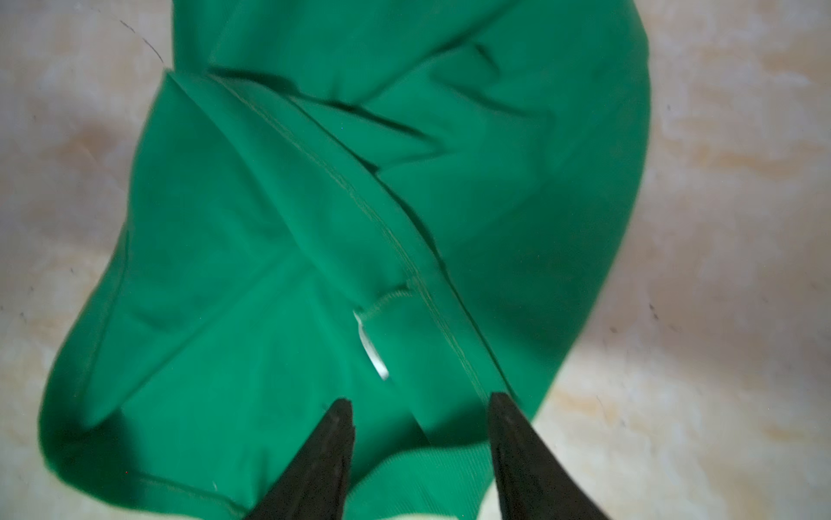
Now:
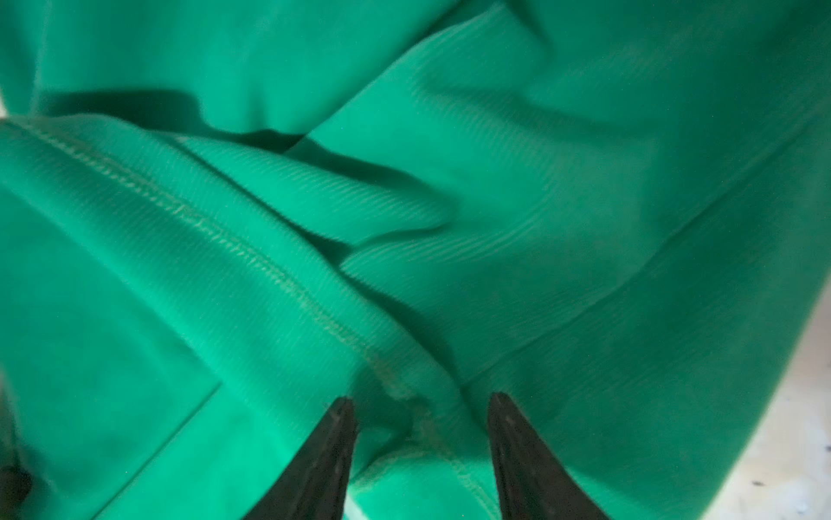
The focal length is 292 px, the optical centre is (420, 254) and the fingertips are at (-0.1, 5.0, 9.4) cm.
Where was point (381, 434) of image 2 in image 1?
[387, 280]
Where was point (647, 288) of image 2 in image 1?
[537, 203]
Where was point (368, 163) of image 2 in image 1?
[395, 121]
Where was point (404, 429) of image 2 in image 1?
[402, 280]
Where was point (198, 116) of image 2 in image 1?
[297, 90]
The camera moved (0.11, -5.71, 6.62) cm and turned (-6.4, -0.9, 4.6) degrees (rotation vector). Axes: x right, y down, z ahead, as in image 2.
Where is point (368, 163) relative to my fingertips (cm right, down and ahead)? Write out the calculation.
Same point in image 1: (395, 121)
Lens distortion: small, but non-square pixels can throw off triangulation
Depth by eye ~ 9.1 cm
Right of the camera = (x - centre x) * depth / focal length = (368 - 420) * 9.1 / 292 = -1.6 cm
Down from the camera = (y - centre y) * depth / focal length = (163 - 254) * 9.1 / 292 = -2.8 cm
From the fingertips = (right, down, depth) - fingertips = (-1.6, -2.8, 9.1) - (-0.1, 5.0, 9.4) = (-1.5, -7.8, -0.3) cm
Would closing now pinch that exact spot? no
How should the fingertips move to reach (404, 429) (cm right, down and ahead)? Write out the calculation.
Same point in image 1: (402, 280)
Lens distortion: small
Without the rotation = (402, 280) rotated by (6.4, 0.9, -4.6) degrees = (407, 249)
Disparity in y = 249 - 429 = -180 px
Pixels from centre = 249 - 254 = -5 px
Depth = (focal length * move down - pixels from centre * move ahead) / disparity = (292 * (-5.71) - (-5) * 6.62) / (-180) = (-1667.32 - (-33.1)) / (-180) = -1634.22 / (-180) = 9.1 cm
Right of the camera ~ -0.5 cm
Down from the camera ~ 5.1 cm
From the fingertips = (right, down, depth) - fingertips = (-0.5, 5.1, 9.1) - (-0.1, 5.0, 9.4) = (-0.4, 0.1, -0.3) cm
Would closing now pinch that exact spot? yes
